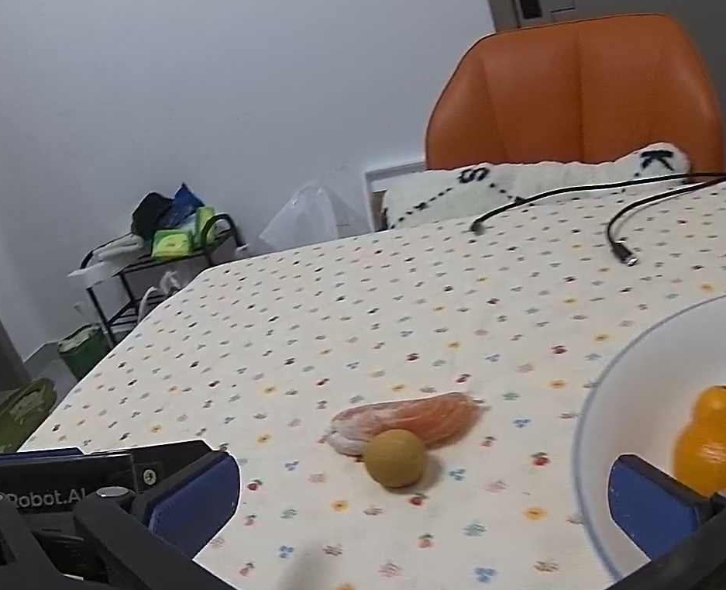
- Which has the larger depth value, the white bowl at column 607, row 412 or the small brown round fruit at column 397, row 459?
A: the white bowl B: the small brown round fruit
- B: the small brown round fruit
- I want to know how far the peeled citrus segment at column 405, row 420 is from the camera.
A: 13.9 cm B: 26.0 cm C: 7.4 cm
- B: 26.0 cm
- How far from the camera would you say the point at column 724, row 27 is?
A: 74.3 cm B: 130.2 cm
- B: 130.2 cm
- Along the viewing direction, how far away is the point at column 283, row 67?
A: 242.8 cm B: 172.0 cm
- B: 172.0 cm
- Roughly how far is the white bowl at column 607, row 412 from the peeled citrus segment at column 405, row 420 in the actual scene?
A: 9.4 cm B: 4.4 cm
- A: 9.4 cm
